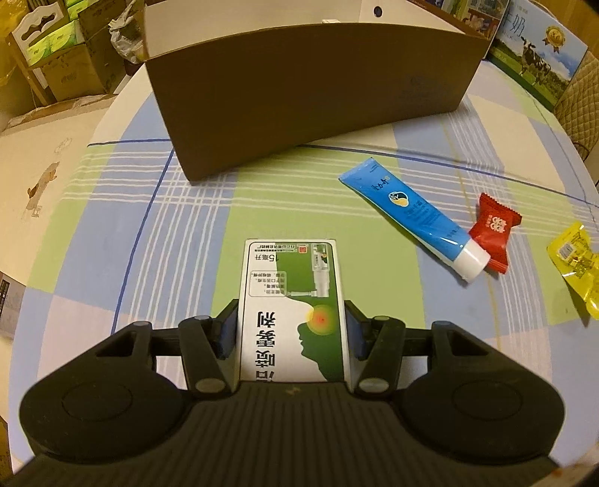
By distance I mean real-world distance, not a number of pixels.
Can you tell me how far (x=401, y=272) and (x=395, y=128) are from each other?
0.162 meters

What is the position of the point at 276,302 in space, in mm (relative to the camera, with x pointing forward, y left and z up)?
(117, 7, -28)

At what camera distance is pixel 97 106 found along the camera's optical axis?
2.345ft

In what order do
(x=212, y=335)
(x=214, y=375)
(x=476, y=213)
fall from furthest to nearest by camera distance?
(x=476, y=213)
(x=212, y=335)
(x=214, y=375)

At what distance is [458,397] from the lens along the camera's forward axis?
4.9 cm

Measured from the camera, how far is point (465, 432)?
0.038 metres

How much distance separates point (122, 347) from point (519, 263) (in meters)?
0.298

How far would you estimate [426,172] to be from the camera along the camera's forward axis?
24.1 cm

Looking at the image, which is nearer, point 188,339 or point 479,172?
point 188,339

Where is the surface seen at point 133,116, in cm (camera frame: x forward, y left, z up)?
(26.6, 18.6, 14.1)

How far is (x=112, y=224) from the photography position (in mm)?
202

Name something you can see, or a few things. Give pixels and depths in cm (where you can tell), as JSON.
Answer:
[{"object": "checked tablecloth", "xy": [112, 232], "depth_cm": 19.8}, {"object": "white cap", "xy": [472, 261], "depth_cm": 17.5}, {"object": "wooden stand", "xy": [22, 36]}, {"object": "open brown cardboard box", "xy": [299, 97], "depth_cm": 19.2}, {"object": "yellow packet", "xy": [575, 262]}, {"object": "red candy", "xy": [493, 232], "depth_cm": 18.6}]

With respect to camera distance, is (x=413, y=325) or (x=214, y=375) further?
(x=413, y=325)

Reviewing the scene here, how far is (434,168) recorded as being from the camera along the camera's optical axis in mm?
244

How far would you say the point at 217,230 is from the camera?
20.4 centimetres

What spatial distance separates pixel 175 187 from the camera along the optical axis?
0.221 m

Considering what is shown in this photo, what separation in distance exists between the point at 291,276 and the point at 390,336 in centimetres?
5.5

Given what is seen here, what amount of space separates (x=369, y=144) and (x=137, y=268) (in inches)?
9.10
